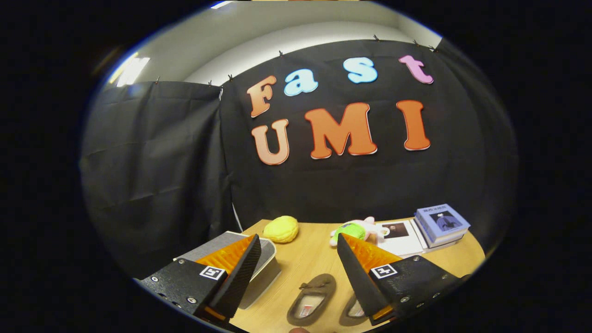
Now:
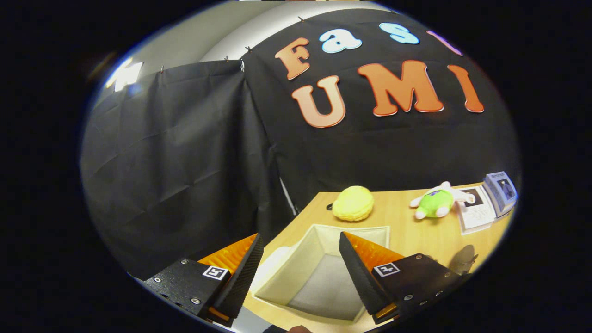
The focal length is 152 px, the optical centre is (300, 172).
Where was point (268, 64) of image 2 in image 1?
[240, 98]
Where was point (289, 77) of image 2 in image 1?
[252, 114]
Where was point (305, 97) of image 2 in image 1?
[260, 136]
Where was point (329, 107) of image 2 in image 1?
[277, 147]
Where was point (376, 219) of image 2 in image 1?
[299, 243]
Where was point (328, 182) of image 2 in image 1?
[273, 212]
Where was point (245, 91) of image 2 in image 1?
[216, 121]
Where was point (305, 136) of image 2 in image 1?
[256, 170]
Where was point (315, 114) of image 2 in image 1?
[266, 151]
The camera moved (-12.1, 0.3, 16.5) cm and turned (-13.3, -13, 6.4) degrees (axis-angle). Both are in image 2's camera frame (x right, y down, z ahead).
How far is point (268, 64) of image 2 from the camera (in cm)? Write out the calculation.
Match in image 1: (240, 98)
Lens distortion: too large to triangulate
Depth: about 81.1 cm
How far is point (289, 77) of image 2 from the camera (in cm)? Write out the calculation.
Match in image 1: (252, 114)
Lens distortion: too large to triangulate
Depth: about 77.8 cm
